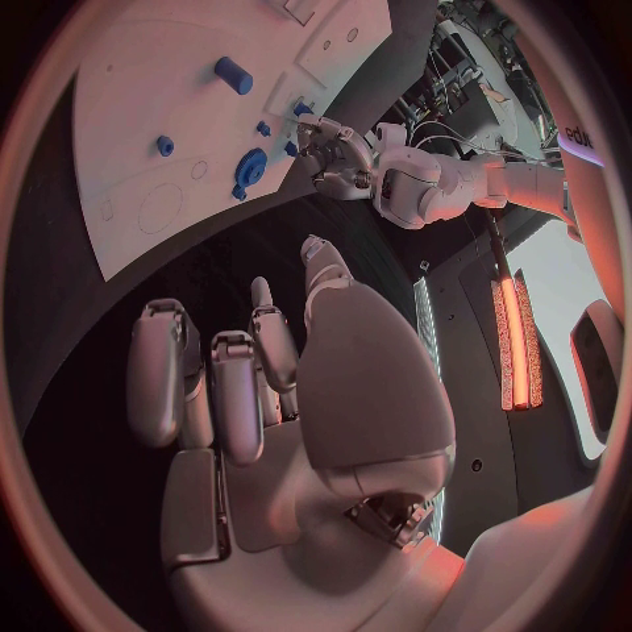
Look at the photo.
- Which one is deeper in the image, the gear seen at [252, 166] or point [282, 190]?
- Point [282, 190].
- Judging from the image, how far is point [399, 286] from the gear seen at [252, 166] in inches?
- 92.4in.
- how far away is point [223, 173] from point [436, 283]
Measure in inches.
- 106.9in.
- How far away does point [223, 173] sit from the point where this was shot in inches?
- 8.2in.
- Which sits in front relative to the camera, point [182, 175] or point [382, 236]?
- Point [182, 175].
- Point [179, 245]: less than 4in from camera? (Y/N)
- N.
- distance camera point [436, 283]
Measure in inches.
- 84.2in.
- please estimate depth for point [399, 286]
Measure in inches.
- 86.6in.
